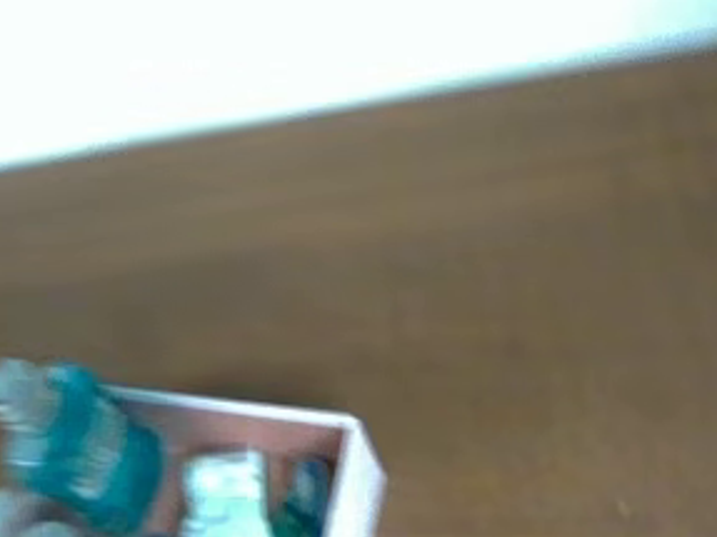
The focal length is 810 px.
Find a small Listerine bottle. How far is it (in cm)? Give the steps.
Position in the image: (83, 455)
Opposite edges: (26, 487), (109, 400)
Size in pixels = √((109 − 26)² + (487 − 400)²) = 120 px
Real size ≈ 7.0 cm
Depth = focal length × real size / size in pixels = 810 × 7.0 / 120 = 47.2 cm
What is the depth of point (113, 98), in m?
0.722
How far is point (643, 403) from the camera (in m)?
0.509
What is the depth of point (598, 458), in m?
0.499
